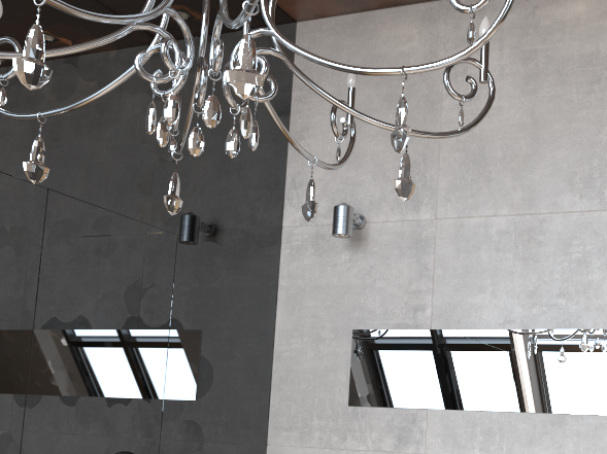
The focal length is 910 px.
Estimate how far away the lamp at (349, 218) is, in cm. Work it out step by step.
Edge pixels: (345, 203), (345, 237)
True size ≈ 17.2 cm
Size in pixels = 237 - 203 = 34 px
Distance from the camera = focal length · true size / size in pixels = 910 · 17.2 / 34 = 460.4 cm
